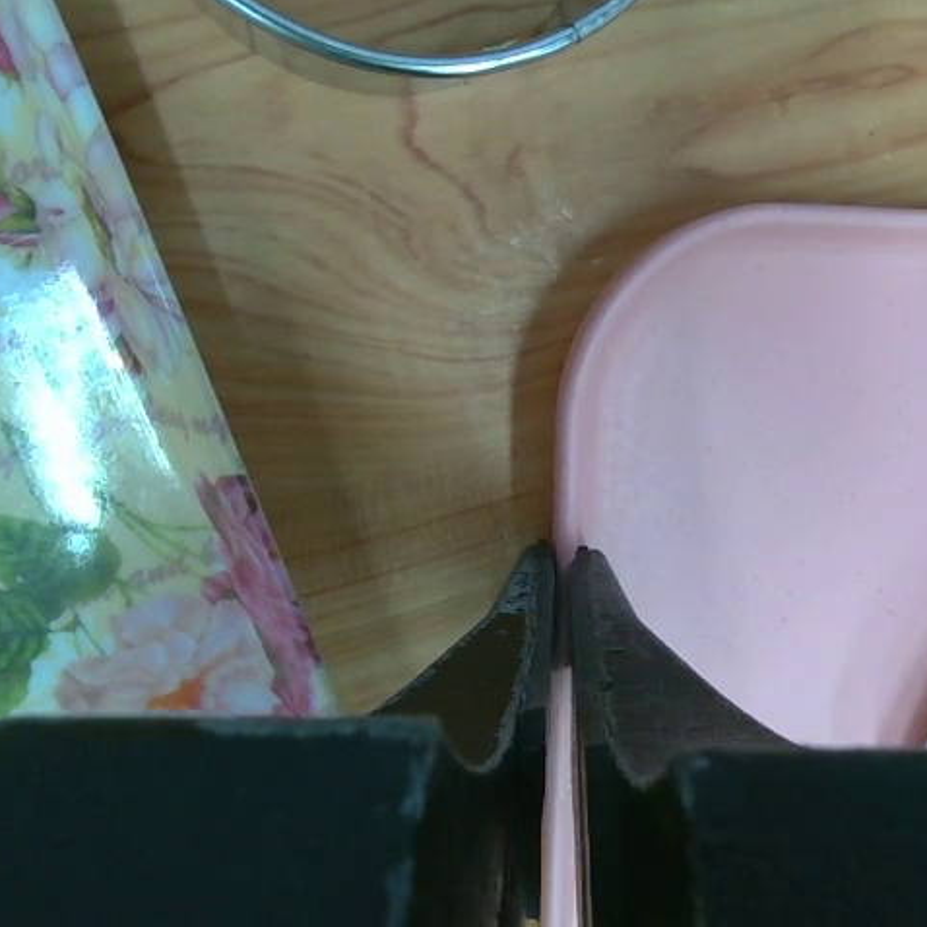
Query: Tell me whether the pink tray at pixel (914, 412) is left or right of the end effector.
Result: right
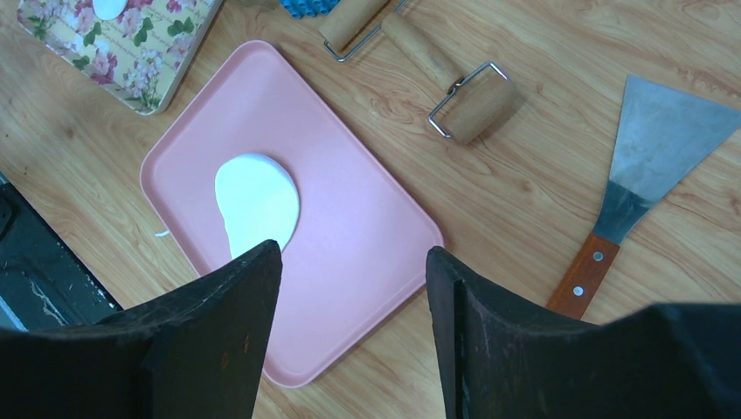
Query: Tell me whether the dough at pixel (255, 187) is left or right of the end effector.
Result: left
